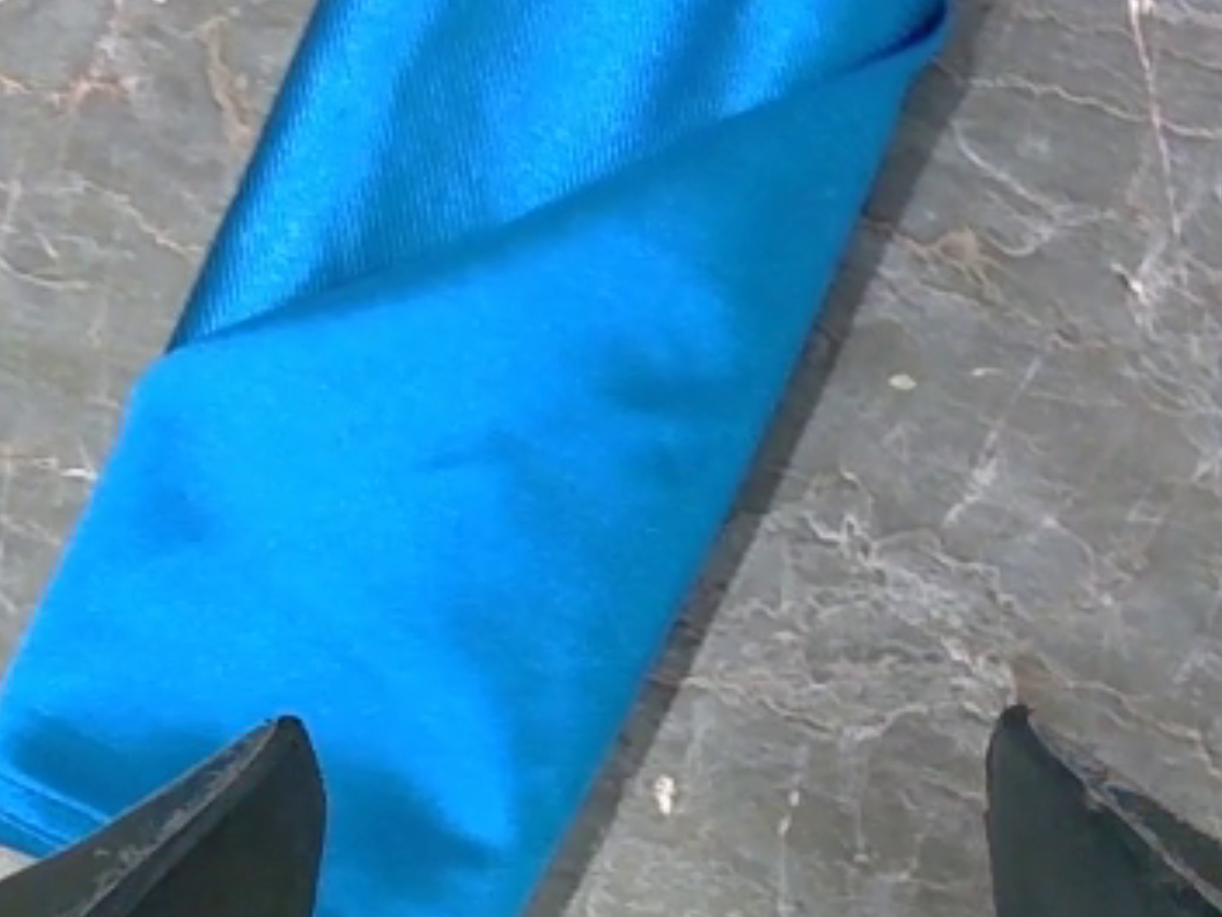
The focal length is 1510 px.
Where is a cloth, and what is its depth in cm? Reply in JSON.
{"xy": [442, 425], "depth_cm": 22.2}
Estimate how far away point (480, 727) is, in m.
0.224
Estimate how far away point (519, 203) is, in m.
0.224
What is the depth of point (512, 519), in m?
0.223
